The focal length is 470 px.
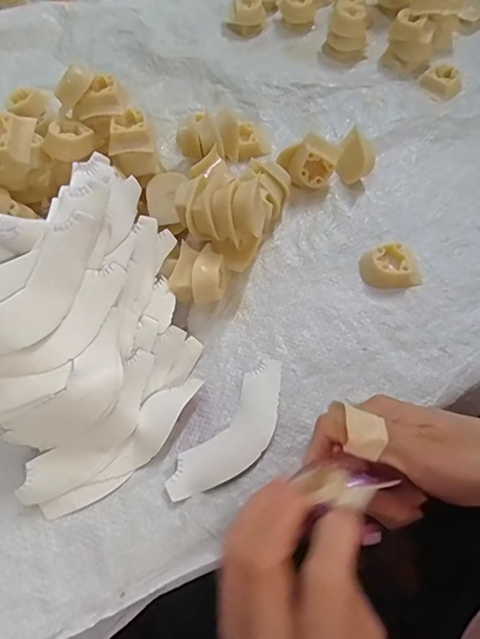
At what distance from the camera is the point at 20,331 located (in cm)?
28.1

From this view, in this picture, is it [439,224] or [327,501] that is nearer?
[327,501]

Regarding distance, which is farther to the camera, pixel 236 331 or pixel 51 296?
pixel 236 331

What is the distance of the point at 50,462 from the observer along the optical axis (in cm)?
31.7

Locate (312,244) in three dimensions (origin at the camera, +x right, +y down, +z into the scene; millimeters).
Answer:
(64, -66, 407)

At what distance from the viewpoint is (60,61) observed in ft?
1.710

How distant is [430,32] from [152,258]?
0.397 metres

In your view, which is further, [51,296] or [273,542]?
[51,296]

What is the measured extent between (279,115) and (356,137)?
0.329ft

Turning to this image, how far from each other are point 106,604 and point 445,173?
0.437 m

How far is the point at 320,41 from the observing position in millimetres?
523

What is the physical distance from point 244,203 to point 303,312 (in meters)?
0.102

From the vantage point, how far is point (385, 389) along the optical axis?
1.163ft

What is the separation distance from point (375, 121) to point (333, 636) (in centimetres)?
42.8

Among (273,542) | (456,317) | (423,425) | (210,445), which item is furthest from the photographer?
(456,317)

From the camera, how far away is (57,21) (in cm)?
51.7

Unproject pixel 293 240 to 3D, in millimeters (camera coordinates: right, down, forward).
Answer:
(47, -70, 410)

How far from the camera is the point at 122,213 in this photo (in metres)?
0.322

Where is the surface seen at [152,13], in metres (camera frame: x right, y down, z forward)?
(-0.105, -0.370, 0.536)

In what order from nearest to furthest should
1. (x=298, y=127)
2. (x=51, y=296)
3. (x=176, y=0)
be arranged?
(x=51, y=296) < (x=298, y=127) < (x=176, y=0)

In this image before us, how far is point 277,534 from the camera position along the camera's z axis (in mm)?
217

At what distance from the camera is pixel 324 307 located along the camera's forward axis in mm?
385

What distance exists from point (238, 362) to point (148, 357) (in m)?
0.070
